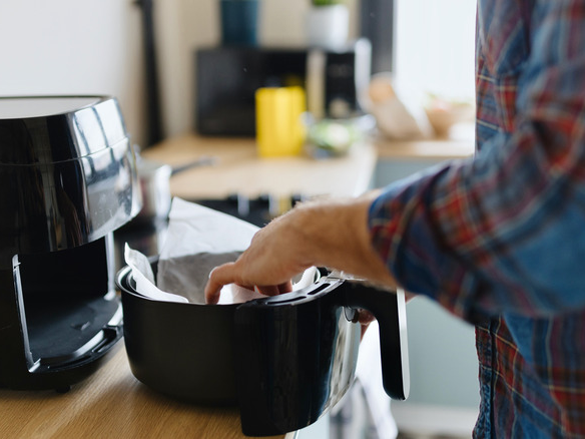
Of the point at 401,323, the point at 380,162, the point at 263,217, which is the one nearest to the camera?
the point at 401,323

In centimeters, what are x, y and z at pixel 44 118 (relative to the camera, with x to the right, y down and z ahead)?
(-27, -11, 75)

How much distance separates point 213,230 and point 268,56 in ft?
4.92

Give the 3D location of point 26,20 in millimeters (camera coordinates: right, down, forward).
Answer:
(-548, -410, 1443)

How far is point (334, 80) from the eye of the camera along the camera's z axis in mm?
2279

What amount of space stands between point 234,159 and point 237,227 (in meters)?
1.18

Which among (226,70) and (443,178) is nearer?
(443,178)

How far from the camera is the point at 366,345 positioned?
1.16 m

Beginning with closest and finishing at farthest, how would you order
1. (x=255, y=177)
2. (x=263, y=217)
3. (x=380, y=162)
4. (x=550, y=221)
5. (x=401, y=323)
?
1. (x=550, y=221)
2. (x=401, y=323)
3. (x=263, y=217)
4. (x=255, y=177)
5. (x=380, y=162)

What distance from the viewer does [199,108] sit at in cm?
238

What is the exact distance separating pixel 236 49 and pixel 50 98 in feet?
4.65

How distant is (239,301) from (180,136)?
5.67ft

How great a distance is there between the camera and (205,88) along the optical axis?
234 cm

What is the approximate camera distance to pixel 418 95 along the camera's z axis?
8.08 feet

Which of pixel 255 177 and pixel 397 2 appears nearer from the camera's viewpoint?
pixel 255 177

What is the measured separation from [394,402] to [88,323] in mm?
1639

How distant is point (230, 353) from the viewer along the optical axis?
0.73 metres

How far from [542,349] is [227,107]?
184cm

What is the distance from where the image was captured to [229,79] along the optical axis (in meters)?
2.33

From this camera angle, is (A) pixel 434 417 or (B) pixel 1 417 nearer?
(B) pixel 1 417

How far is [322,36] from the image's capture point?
7.70ft

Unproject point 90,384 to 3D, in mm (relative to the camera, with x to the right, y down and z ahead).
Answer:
(-239, 195, 832)

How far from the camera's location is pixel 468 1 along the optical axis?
2.55 meters
